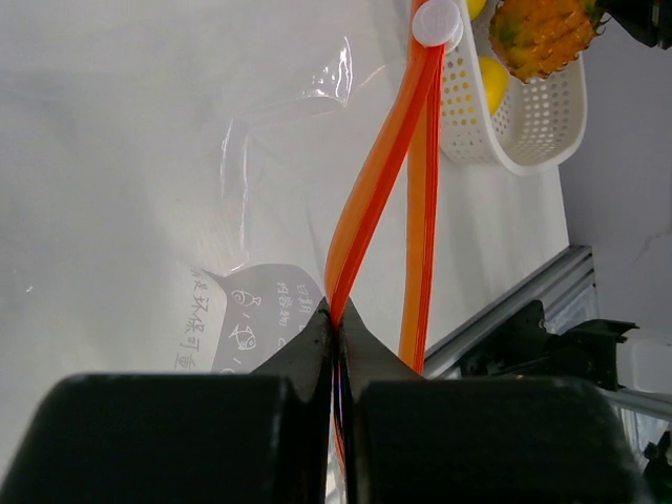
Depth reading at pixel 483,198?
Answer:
roughly 53.2 cm
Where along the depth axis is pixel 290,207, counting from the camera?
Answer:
roughly 35.6 cm
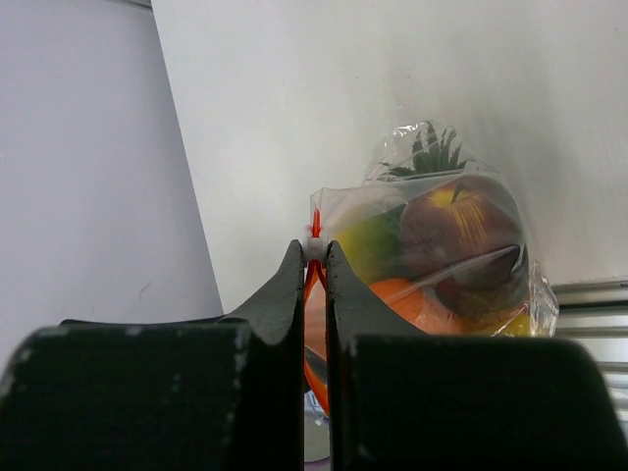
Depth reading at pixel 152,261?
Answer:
roughly 74.5 cm
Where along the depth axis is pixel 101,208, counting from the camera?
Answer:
roughly 70.5 cm
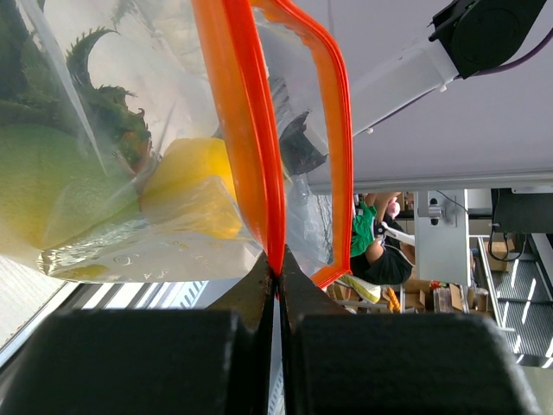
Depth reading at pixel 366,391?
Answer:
roughly 2.9 cm
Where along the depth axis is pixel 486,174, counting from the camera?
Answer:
roughly 77.8 cm
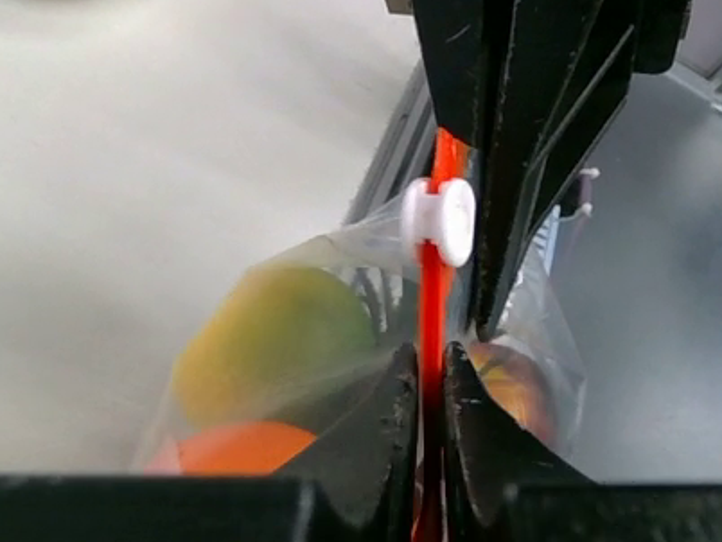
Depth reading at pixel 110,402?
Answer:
roughly 36.4 cm
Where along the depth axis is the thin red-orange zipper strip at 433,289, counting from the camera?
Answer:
roughly 13.7 cm
